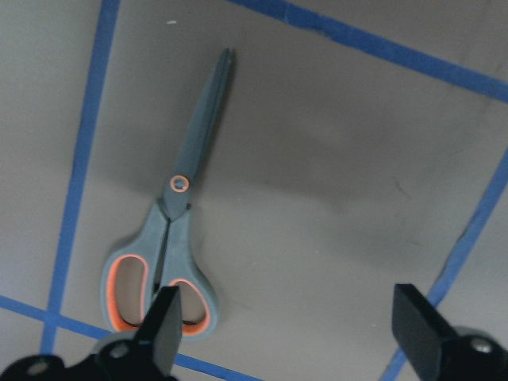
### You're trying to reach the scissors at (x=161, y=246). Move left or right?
Left, no doubt.

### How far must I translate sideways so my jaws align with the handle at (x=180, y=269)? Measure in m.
0.059 metres left or so.

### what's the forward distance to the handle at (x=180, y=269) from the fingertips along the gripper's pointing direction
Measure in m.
0.066 metres from the fingertips.

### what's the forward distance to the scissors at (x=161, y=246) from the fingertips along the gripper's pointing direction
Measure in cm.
Roughly 6.4 centimetres.

